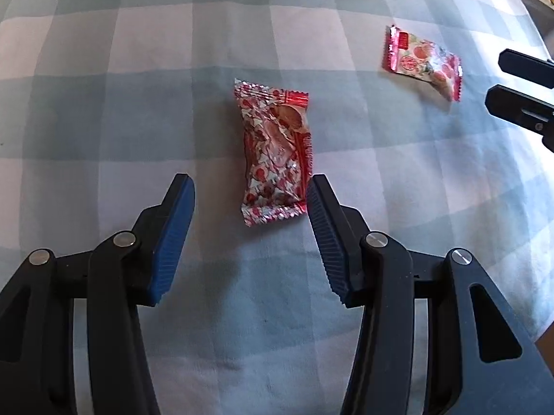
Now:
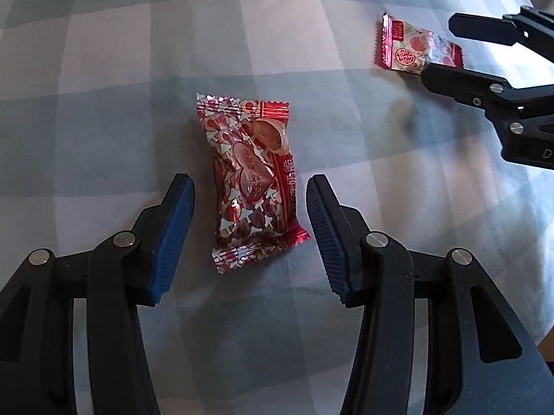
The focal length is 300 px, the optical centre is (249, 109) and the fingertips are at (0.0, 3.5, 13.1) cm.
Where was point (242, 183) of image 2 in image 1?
[270, 150]
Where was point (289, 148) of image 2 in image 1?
[309, 128]
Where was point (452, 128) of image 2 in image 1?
[448, 127]
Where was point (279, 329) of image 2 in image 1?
[291, 291]
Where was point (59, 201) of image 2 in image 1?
[102, 165]
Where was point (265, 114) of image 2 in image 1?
[289, 101]
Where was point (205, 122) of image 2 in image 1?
[241, 101]
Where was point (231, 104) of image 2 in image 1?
[262, 90]
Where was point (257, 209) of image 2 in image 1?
[281, 174]
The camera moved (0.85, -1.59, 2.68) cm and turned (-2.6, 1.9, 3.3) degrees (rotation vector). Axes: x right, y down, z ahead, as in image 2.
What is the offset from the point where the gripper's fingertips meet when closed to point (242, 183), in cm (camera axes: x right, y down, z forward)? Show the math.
In image 1: (270, 150)
Lens distortion: small
Corrected for the turn = (270, 150) rotated by (2.6, -1.9, -3.3) degrees = (262, 135)
Shift in y = 135 - 183 = -48 px
Pixels from centre = 135 - 109 = 26 px
Depth = (focal length * move down - pixels from centre * move ahead) / shift = (300 * (-1.59) - 26 * 2.68) / (-48) = (-477 - 69.68) / (-48) = -546.68 / (-48) = 11.4 cm
Right of the camera = (x - centre x) * depth / focal length = (242 - 249) * 11.4 / 300 = -0.3 cm
Down from the camera = (y - centre y) * depth / focal length = (183 - 109) * 11.4 / 300 = 2.8 cm
Offset = (right, down, depth) - fingertips = (-0.3, 2.8, 11.4) - (0.0, 3.5, 13.1) = (-0.3, -0.7, -1.7) cm
Between the fingers? maybe
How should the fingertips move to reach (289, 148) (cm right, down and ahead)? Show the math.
In image 1: (309, 128)
Lens distortion: small
Corrected for the turn = (309, 128) rotated by (2.6, -1.9, -3.3) degrees = (299, 111)
Shift in y = 111 - 148 = -37 px
Pixels from centre = 111 - 109 = 2 px
Depth = (focal length * move down - pixels from centre * move ahead) / shift = (300 * (-1.59) - 2 * 2.68) / (-37) = (-477 - 5.36) / (-37) = -482.36 / (-37) = 13.0 cm
Right of the camera = (x - centre x) * depth / focal length = (289 - 249) * 13.0 / 300 = 1.7 cm
Down from the camera = (y - centre y) * depth / focal length = (148 - 109) * 13.0 / 300 = 1.7 cm
Offset = (right, down, depth) - fingertips = (1.7, 1.7, 13.0) - (0.0, 3.5, 13.1) = (1.7, -1.8, -0.1) cm
Between the fingers? maybe
